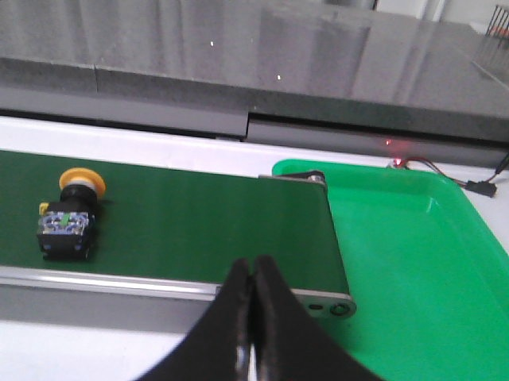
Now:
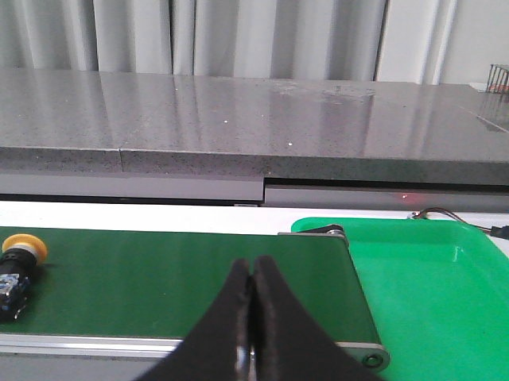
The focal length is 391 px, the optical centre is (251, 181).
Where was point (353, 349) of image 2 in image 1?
[322, 298]
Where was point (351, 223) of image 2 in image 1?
[332, 168]
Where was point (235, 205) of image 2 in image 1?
[217, 139]
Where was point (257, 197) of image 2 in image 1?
[240, 131]
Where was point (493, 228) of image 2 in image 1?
[469, 182]
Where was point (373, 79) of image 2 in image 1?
[373, 8]
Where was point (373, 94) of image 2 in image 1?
[370, 26]
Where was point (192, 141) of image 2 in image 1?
[175, 64]
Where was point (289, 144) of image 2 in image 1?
[278, 76]
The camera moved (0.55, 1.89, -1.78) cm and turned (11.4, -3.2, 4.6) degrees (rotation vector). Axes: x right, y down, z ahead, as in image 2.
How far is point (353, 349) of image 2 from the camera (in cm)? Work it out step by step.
Match in image 1: (322, 298)
Lens distortion: small
Without the rotation = (322, 298) rotated by (-11.4, 3.2, -4.6) degrees = (365, 384)
Disparity in y = 384 - 349 = 35 px
Pixels from centre = 384 - 181 = 203 px
Depth = (focal length × move down - pixels from centre × move ahead) / disparity = (391 × 1.89 - 203 × (-1.78)) / 35 = (738.99 - (-361.34)) / 35 = 1100.33 / 35 = 31.4 cm
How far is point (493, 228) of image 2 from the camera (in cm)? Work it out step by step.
Match in image 1: (469, 182)
Lens distortion: small
Without the rotation = (469, 182) rotated by (-11.4, 3.2, -4.6) degrees = (505, 243)
Disparity in y = 243 - 228 = 15 px
Pixels from centre = 243 - 181 = 62 px
Depth = (focal length × move down - pixels from centre × move ahead) / disparity = (391 × 1.89 - 62 × (-1.78)) / 15 = (738.99 - (-110.36)) / 15 = 849.35 / 15 = 56.6 cm
